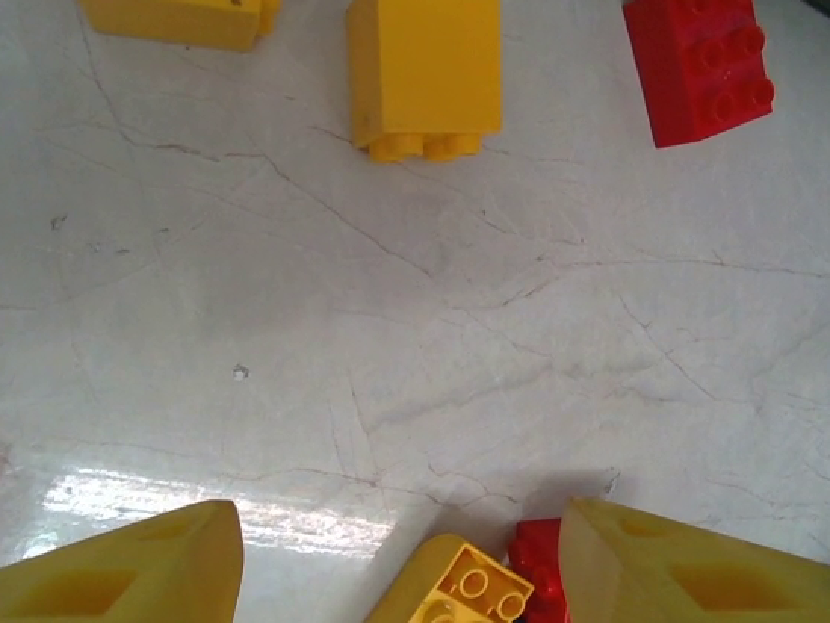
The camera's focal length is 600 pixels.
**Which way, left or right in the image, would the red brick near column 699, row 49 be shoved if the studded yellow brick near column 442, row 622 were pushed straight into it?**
Right

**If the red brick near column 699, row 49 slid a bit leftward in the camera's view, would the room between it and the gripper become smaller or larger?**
Smaller

